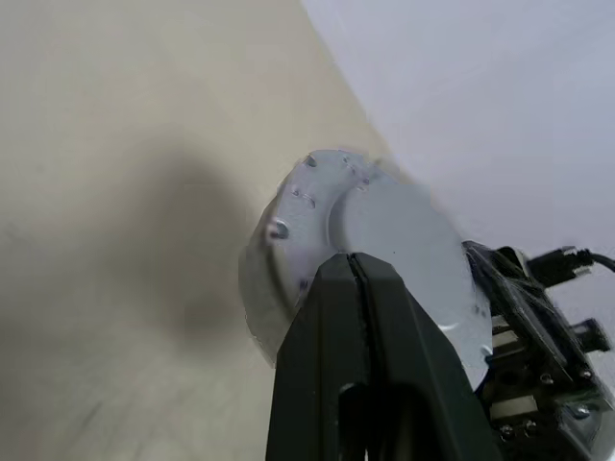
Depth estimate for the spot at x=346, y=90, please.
23.4 inches
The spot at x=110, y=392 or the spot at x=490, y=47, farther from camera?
the spot at x=490, y=47
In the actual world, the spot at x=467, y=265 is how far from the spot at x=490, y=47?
21.9 inches
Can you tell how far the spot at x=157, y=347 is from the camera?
6.6 inches
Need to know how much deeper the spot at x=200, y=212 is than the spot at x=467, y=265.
3.6 inches
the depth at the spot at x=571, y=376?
5.3 inches
